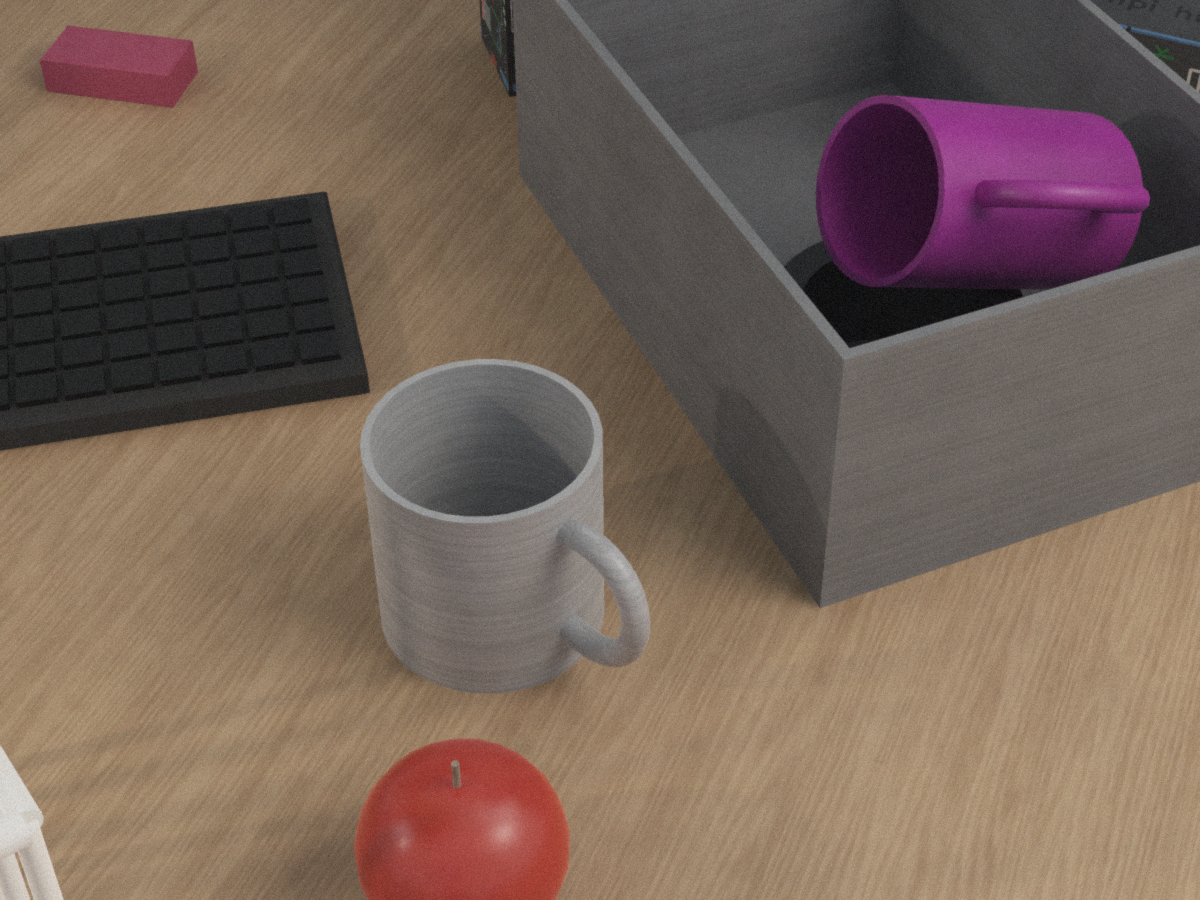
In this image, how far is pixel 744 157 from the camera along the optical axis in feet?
3.12

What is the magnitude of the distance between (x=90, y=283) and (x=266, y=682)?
0.758 feet

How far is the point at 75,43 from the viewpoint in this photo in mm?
999

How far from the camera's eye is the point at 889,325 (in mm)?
848

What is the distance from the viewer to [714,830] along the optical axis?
672 millimetres

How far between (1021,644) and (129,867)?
321 mm

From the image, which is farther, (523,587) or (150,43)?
(150,43)

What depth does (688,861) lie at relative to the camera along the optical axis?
0.66 meters

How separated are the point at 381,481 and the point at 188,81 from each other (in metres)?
0.41

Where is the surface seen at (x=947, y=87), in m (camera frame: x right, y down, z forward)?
(0.163, -0.170, 0.948)

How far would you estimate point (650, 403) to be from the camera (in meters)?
0.83

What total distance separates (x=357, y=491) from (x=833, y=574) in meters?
0.19

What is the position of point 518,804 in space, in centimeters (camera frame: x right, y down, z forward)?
(-2.5, 10.7, 61.0)

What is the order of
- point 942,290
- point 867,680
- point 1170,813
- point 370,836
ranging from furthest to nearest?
point 942,290
point 867,680
point 1170,813
point 370,836

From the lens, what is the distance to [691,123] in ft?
3.16

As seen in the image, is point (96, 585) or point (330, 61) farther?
point (330, 61)

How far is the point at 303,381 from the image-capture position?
0.82 metres

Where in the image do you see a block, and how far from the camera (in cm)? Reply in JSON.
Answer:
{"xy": [119, 66], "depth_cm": 98.3}
